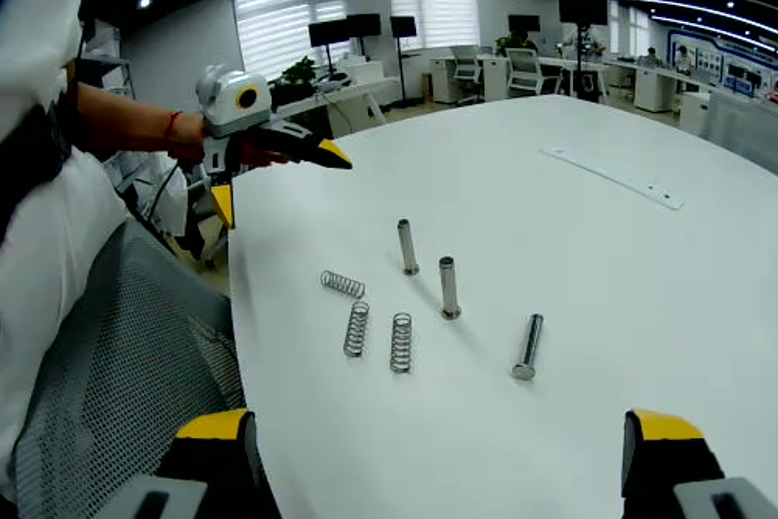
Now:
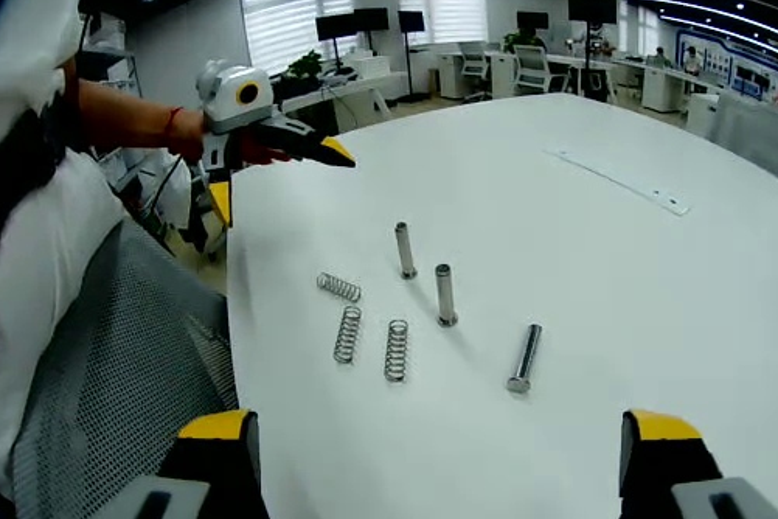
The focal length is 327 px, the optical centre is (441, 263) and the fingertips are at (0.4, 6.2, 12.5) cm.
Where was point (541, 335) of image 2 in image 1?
[543, 325]
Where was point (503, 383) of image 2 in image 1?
[509, 370]
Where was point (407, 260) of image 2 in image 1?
[410, 256]
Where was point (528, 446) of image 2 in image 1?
[534, 434]
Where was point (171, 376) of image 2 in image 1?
[174, 376]
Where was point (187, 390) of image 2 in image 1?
[190, 390]
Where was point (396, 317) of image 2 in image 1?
[400, 311]
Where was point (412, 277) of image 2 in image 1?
[414, 273]
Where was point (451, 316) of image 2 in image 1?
[454, 308]
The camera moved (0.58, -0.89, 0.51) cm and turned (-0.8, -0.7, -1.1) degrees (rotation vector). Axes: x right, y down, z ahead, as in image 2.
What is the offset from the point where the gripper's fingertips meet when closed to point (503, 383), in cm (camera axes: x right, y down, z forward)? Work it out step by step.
Match in image 1: (509, 370)
Lens distortion: too large to triangulate
Depth ≈ 22.7 cm
Right of the camera ≈ 4.6 cm
Down from the camera ≈ 8.8 cm
From the fingertips = (right, down, depth) − fingertips = (4.6, 8.8, 22.7) − (0.4, 6.2, 12.5) = (4.2, 2.6, 10.2) cm
Between the fingers? no
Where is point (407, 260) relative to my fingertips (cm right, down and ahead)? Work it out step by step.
Match in image 1: (410, 256)
Lens distortion: small
Without the rotation = (410, 256) rotated by (0.8, 0.7, 1.1) degrees = (414, 251)
Parallax in y = 251 − 260 = -9 px, too small to triangulate
Depth ≈ 31.3 cm
Right of the camera = (x − centre x) × depth ÷ focal length = (407 − 441) × 31.3 ÷ 327 = -3.3 cm
Down from the camera = (y − centre y) × depth ÷ focal length = (260 − 263) × 31.3 ÷ 327 = -0.3 cm
From the fingertips = (right, down, depth) − fingertips = (-3.3, -0.3, 31.3) − (0.4, 6.2, 12.5) = (-3.7, -6.5, 18.8) cm
Between the fingers? no
